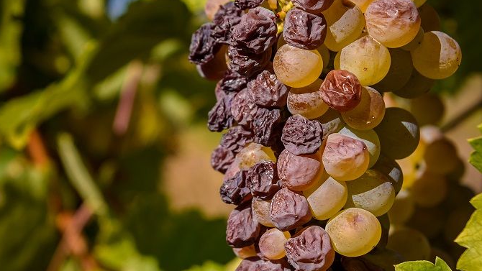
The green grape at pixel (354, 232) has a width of 0.015 m.
